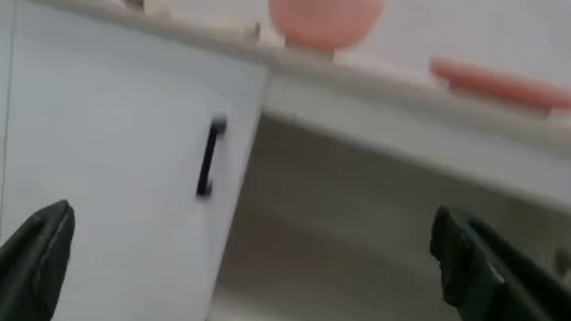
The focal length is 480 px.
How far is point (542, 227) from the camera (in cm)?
62.6
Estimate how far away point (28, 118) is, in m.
0.711
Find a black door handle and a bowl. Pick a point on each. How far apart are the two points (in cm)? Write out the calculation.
Black door handle: pixel (217, 130), depth ≈ 56.7 cm
Bowl: pixel (324, 12), depth ≈ 54.3 cm
Difference in the image plane ≈ 17.9 cm
Depth difference = 56.7 - 54.3 = 2.4 cm
Straight-line distance = sqrt(difference in the image plane^2 + depth difference^2) = sqrt(17.9^2 + 2.4^2) = 18.1 cm
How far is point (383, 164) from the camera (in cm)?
93.9
